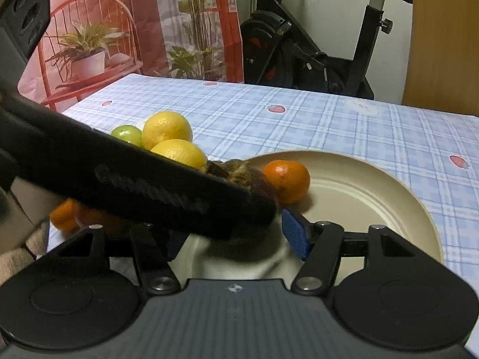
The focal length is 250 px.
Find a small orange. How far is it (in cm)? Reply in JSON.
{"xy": [287, 177], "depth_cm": 18.6}
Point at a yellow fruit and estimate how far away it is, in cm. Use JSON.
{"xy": [165, 125], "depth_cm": 24.8}
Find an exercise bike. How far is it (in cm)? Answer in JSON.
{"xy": [280, 53], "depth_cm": 114.1}
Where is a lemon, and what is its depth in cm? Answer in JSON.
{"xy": [178, 149], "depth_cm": 20.8}
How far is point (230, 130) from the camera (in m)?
0.324
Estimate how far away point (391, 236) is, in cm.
7.3
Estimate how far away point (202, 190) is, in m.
0.075
